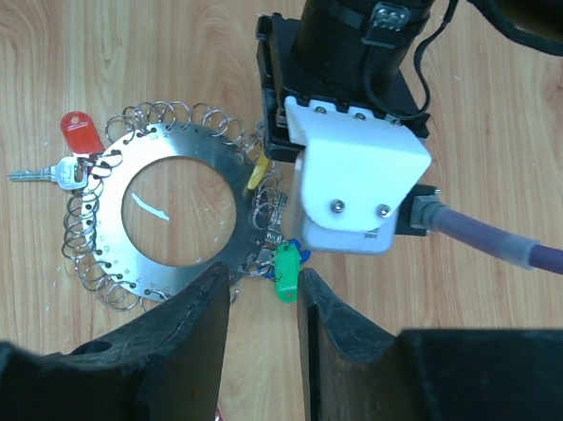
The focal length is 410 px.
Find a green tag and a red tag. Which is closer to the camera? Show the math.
Green tag: pixel (286, 259), depth ≈ 33.2 cm
Red tag: pixel (80, 131), depth ≈ 29.9 cm
Depths: 29.9 < 33.2
Answer: red tag
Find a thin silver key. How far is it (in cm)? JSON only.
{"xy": [63, 174], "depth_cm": 29.2}
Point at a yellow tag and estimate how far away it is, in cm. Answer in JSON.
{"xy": [261, 172], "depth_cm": 32.1}
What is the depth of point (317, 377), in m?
0.078
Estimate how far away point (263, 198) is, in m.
0.337
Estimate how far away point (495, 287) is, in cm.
40.2
